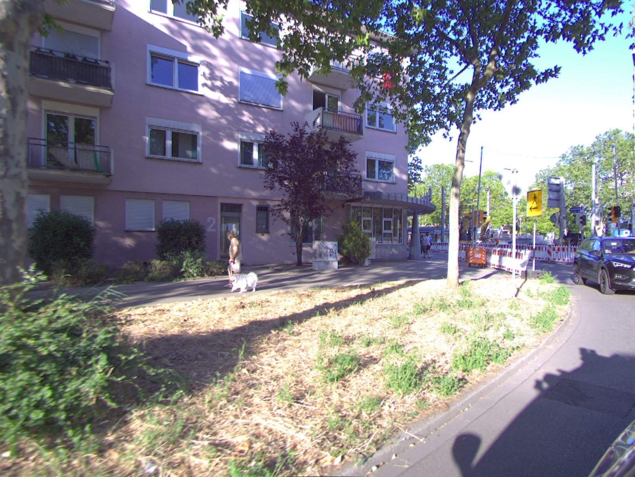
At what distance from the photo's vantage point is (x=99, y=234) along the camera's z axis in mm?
14657

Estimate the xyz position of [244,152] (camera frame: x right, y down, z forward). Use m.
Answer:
(-3.32, -3.75, 17.86)

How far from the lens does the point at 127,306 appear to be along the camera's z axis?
24.8ft

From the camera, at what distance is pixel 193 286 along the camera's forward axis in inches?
424

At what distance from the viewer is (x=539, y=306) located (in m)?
7.84

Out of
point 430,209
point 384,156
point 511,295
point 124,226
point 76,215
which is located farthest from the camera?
point 430,209

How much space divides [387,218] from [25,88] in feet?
65.2

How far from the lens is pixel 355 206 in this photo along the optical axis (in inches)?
820

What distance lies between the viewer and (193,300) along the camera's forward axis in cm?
823

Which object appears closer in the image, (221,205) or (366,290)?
(366,290)

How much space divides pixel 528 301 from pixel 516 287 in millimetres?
1806

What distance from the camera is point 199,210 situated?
651 inches

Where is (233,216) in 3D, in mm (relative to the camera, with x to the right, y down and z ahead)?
(-3703, -962, 17489)

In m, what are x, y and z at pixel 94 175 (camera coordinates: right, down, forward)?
(-7.47, -2.02, 13.22)

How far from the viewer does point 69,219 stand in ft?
40.2

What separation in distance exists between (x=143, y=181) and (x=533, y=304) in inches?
544

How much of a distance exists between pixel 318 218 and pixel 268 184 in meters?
3.30

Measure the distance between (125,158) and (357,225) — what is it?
9925 mm

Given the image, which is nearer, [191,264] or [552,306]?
[552,306]

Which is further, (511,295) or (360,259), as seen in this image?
(360,259)

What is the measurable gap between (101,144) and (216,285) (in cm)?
783

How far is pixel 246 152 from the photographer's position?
706 inches

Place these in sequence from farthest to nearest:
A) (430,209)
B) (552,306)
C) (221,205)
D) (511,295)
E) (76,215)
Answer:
(430,209), (221,205), (76,215), (511,295), (552,306)
